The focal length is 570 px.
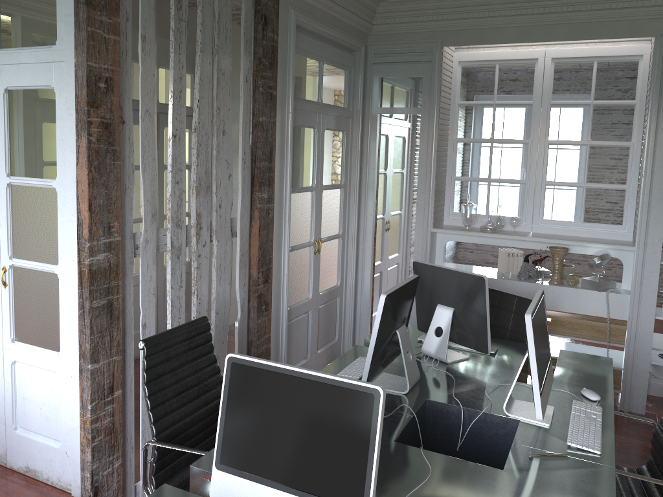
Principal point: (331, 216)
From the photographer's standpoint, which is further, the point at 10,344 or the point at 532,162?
the point at 532,162

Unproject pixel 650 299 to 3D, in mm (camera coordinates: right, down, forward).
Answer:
(2253, 586, 4051)

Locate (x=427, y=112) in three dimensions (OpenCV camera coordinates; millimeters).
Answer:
(777, -842, 4630)

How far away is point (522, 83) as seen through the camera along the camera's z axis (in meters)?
4.64

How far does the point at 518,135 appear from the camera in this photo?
185 inches

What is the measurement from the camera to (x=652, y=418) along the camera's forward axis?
408cm

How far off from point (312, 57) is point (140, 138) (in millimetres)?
1790

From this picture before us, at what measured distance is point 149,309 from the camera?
2777 millimetres

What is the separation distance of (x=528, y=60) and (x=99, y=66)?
345cm

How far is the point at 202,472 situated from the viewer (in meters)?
1.91

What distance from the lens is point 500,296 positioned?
150 inches

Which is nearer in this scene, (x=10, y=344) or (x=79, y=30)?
(x=79, y=30)

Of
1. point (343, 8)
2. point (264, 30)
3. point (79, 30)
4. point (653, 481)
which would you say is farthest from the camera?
point (343, 8)

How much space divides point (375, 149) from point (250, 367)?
3436 millimetres

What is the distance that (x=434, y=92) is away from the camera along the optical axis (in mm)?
4576

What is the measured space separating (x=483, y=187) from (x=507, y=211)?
0.93 ft

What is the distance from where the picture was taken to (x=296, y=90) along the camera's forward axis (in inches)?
155

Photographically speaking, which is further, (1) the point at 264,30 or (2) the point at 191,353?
(1) the point at 264,30

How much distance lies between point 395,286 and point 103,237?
128 cm

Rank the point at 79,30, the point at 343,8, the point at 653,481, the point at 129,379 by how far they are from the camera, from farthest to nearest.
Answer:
the point at 343,8, the point at 129,379, the point at 79,30, the point at 653,481

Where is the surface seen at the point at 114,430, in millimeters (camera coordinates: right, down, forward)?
(-974, 958, 2571)

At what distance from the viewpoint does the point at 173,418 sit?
7.74 ft

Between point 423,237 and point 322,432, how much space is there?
131 inches
